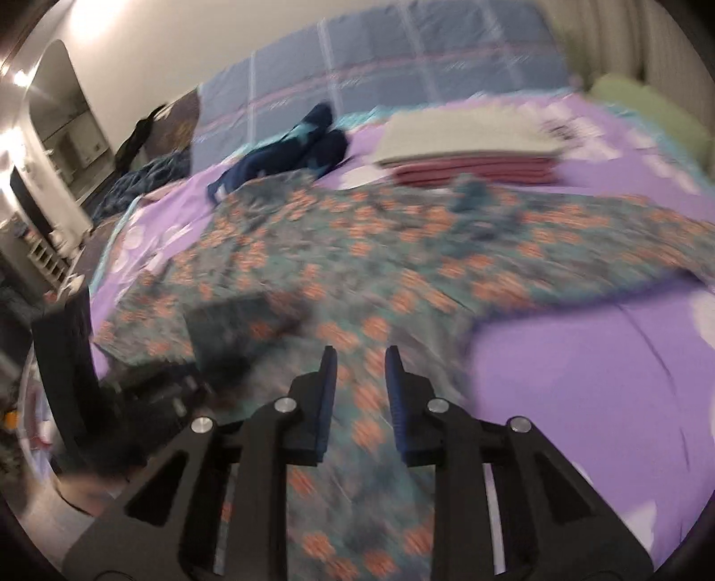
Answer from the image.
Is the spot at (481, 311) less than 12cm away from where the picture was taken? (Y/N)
N
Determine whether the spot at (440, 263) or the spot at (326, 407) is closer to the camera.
The spot at (326, 407)
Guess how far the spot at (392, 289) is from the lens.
22.3cm
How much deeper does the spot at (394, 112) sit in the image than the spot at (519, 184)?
47.1cm
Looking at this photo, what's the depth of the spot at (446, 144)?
28.9cm
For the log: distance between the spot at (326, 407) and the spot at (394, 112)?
87.6cm
